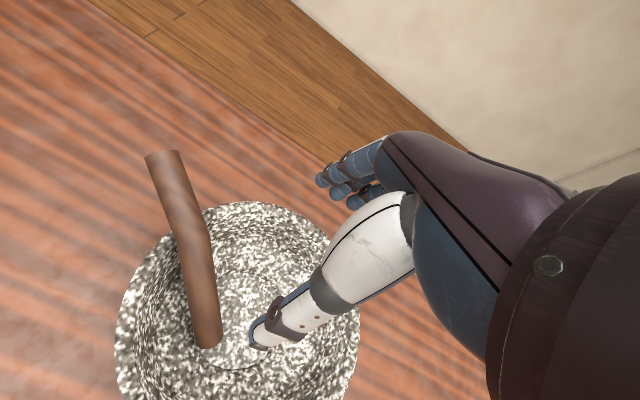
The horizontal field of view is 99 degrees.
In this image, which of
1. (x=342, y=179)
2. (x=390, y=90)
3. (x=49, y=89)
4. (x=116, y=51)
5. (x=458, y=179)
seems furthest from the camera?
(x=390, y=90)

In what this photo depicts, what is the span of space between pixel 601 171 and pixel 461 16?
216.3 cm

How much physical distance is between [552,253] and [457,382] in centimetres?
87.8

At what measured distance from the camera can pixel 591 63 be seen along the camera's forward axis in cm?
223.6

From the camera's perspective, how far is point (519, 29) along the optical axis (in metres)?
2.205

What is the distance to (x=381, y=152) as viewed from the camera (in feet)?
0.352

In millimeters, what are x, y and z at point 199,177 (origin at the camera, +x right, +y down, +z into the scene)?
(-256, -48, 581)

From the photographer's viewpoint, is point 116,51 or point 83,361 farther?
point 116,51

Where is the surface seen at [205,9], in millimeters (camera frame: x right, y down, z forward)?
(-798, -1328, 1907)

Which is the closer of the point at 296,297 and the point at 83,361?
the point at 296,297

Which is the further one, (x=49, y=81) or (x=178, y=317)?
(x=49, y=81)

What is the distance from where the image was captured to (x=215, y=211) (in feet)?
1.408

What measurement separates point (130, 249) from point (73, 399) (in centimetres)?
20.8

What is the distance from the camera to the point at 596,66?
2241mm

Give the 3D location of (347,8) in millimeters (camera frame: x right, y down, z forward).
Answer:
(246, -1711, 2444)

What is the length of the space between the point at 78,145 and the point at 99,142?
0.101ft

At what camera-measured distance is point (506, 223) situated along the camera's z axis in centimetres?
5.3

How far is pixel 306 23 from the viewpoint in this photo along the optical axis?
2.505 meters

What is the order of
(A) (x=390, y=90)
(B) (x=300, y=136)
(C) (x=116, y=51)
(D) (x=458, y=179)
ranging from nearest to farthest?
(D) (x=458, y=179) < (C) (x=116, y=51) < (B) (x=300, y=136) < (A) (x=390, y=90)

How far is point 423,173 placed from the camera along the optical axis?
0.079m

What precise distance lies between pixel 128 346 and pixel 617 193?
0.418m

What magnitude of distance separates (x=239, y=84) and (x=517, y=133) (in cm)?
279.8

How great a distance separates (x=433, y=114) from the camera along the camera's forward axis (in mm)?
2964
